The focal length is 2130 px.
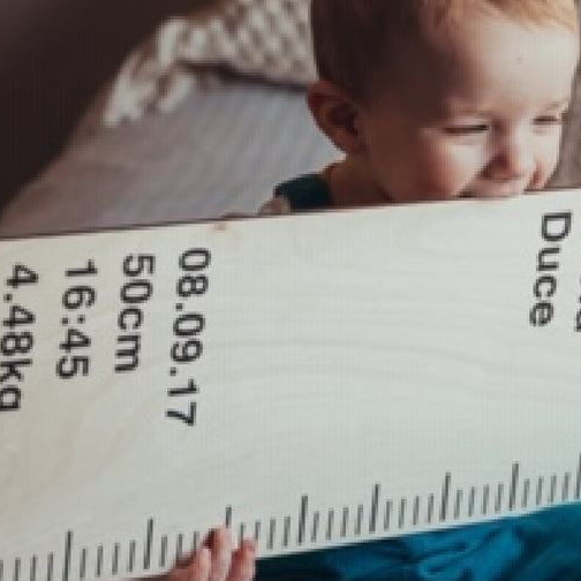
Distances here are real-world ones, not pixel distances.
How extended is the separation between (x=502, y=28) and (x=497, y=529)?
1.09 feet

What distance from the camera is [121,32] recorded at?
276cm

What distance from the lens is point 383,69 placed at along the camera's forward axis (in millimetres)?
1289

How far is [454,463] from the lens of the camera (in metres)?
1.25

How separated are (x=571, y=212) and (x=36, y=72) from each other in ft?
5.49

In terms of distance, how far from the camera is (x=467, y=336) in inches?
48.4

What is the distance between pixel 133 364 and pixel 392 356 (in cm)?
16

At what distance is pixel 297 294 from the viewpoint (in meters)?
1.17

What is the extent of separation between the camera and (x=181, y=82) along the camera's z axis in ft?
7.38

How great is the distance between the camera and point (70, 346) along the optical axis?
1.11m

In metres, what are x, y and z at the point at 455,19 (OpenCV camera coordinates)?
(0.10, -0.16, 1.25)

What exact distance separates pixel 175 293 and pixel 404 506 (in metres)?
0.22

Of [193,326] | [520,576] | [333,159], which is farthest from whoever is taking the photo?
[333,159]

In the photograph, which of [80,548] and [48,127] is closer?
[80,548]

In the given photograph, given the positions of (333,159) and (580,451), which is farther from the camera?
(333,159)

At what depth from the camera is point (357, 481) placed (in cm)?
123

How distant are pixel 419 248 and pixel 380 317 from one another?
45 millimetres

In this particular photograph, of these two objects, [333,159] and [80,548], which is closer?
[80,548]

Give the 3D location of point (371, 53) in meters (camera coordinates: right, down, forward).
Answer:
(0.05, -0.14, 1.29)

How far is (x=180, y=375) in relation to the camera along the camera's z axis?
1.16 m

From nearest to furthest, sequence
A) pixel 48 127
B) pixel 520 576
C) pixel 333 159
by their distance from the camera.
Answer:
pixel 520 576 < pixel 333 159 < pixel 48 127

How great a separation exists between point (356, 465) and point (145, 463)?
0.13 meters

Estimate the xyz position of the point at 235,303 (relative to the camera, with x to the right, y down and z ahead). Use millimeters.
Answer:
(-29, 7, 1149)
